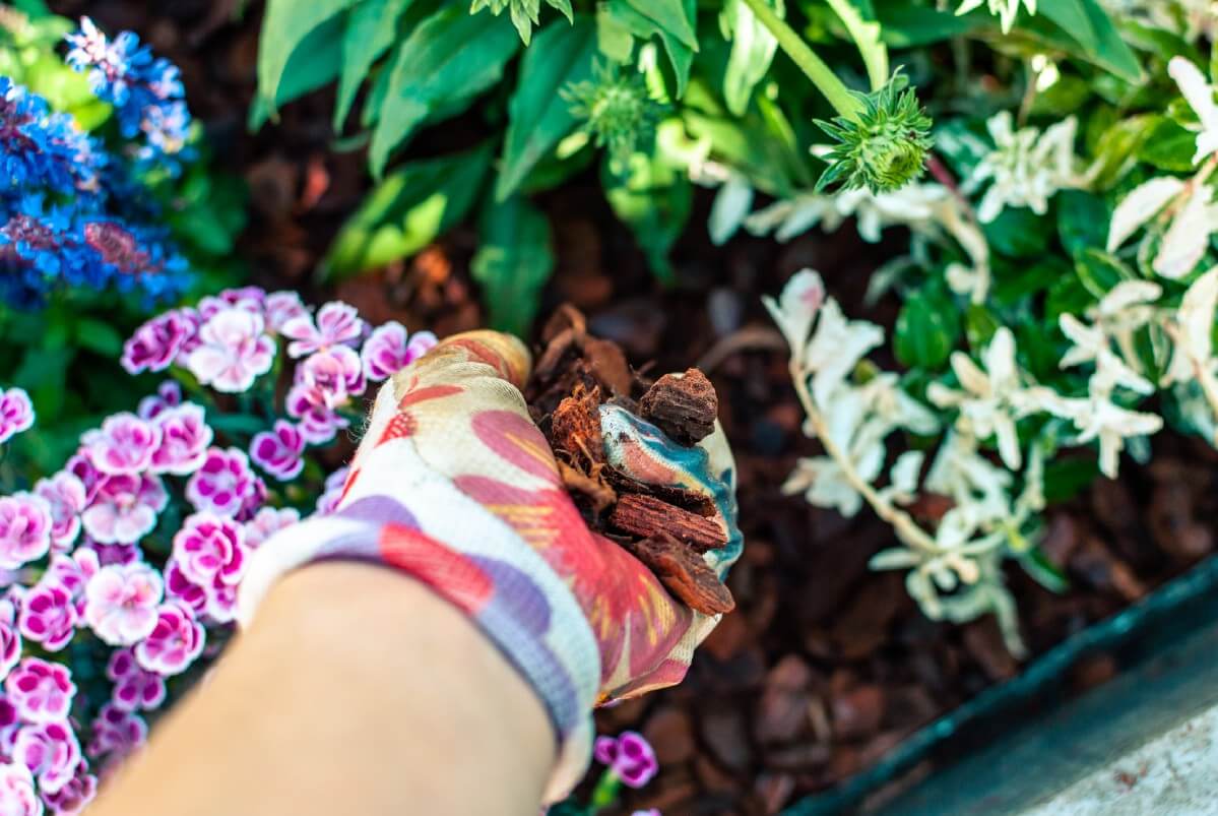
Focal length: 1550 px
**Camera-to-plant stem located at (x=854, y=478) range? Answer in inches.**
21.0 inches

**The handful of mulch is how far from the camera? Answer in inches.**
15.7 inches

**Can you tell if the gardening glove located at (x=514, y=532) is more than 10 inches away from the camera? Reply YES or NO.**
YES

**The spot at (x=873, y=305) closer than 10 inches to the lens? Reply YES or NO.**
NO

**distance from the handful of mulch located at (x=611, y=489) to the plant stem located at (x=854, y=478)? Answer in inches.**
6.3 inches

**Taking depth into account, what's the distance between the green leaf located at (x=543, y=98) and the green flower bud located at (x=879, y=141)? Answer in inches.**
5.8 inches

